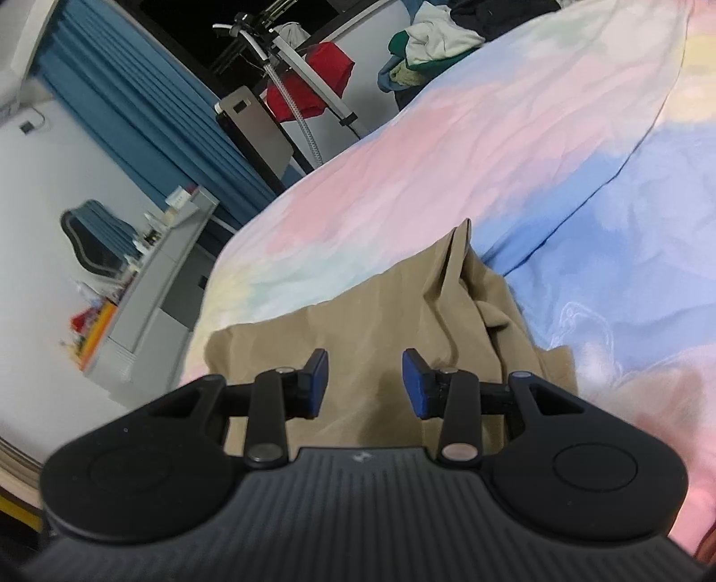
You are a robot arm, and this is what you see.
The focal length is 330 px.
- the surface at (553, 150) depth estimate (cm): 27
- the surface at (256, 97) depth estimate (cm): 116
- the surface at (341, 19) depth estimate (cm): 128
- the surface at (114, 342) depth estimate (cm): 101
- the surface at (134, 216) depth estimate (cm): 173
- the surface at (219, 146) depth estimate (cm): 171
